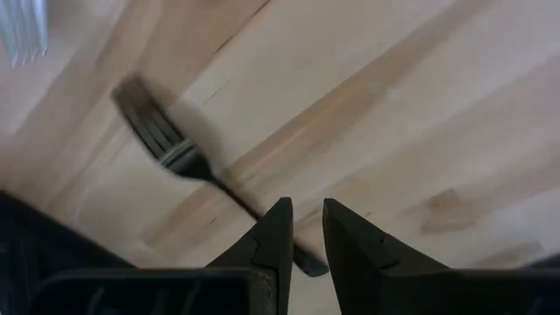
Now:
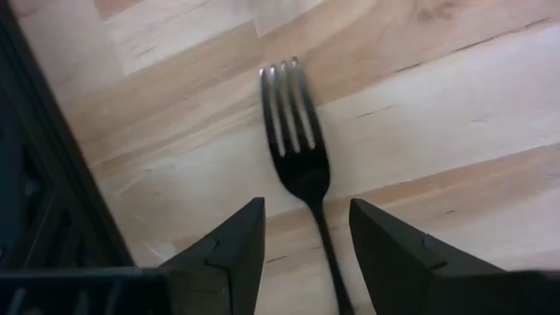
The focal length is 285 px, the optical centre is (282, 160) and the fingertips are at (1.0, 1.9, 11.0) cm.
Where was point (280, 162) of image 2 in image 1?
[163, 158]
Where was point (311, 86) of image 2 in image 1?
[157, 88]
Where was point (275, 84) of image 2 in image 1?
[127, 100]
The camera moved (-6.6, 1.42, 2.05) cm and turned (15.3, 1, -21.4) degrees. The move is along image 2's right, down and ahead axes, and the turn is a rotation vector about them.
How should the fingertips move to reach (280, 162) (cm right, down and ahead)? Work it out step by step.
Same point in image 1: (163, 158)
Lens distortion: small
With the camera's turn undone = (163, 158) rotated by (-15.3, -1, 21.4) degrees = (151, 188)
Shift in x = 151 − 280 = -129 px
Pixels from centre = 151 − 282 = -131 px
Depth = (focal length × move right − pixels from centre × move ahead) ÷ shift = (285 × (-6.6) − (-131) × 2.05) ÷ (-129) = (-1881 − (-268.55)) ÷ (-129) = -1612.45 ÷ (-129) = 12.5 cm
Right of the camera = (x − centre x) × depth ÷ focal length = (280 − 282) × 12.5 ÷ 285 = -0.1 cm
Down from the camera = (y − centre y) × depth ÷ focal length = (162 − 160) × 12.5 ÷ 285 = 0.1 cm
Offset = (right, down, depth) − fingertips = (-0.1, 0.1, 12.5) − (1.0, 1.9, 11.0) = (-1.1, -1.8, 1.5) cm
Between the fingers? no
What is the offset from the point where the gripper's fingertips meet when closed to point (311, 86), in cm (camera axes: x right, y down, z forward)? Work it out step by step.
Same point in image 1: (157, 88)
Lens distortion: small
With the camera's turn undone = (157, 88) rotated by (-15.3, -1, 21.4) degrees = (177, 124)
Shift in x = 177 − 311 = -134 px
Pixels from centre = 177 − 282 = -105 px
Depth = (focal length × move right − pixels from centre × move ahead) ÷ shift = (285 × (-6.6) − (-105) × 2.05) ÷ (-134) = (-1881 − (-215.25)) ÷ (-134) = -1665.75 ÷ (-134) = 12.4 cm
Right of the camera = (x − centre x) × depth ÷ focal length = (311 − 282) × 12.4 ÷ 285 = 1.3 cm
Down from the camera = (y − centre y) × depth ÷ focal length = (86 − 160) × 12.4 ÷ 285 = -3.2 cm
Offset = (right, down, depth) − fingertips = (1.3, -3.2, 12.4) − (1.0, 1.9, 11.0) = (0.3, -5.1, 1.4) cm
Between the fingers? no
